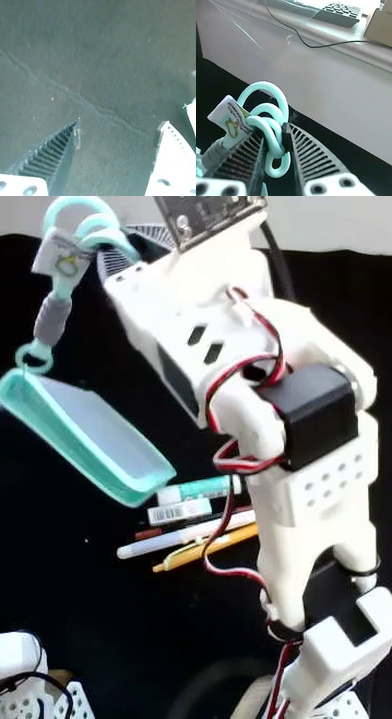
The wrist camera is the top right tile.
<question>How far off is the surface at (381, 68) from the white wall at (341, 94)? In centimetres, please.</question>
<answer>11 centimetres</answer>
<question>is the surface at (308, 40) nearer to camera compared to the surface at (212, 59)
Yes or no?</question>
<answer>yes</answer>
<question>Please report the distance between the lens and the white wall at (341, 94). In centimetres, please.</question>
<answer>43 centimetres</answer>
<question>The surface at (275, 12): more than 50 centimetres from the lens or not? Yes or no?</question>
<answer>no</answer>
<question>How far away from the viewer does the surface at (365, 72) sit? In centimetres, please.</question>
<answer>37 centimetres</answer>
<question>In this picture, how far from the camera is the surface at (381, 68)? In centimetres, please.</question>
<answer>34 centimetres</answer>
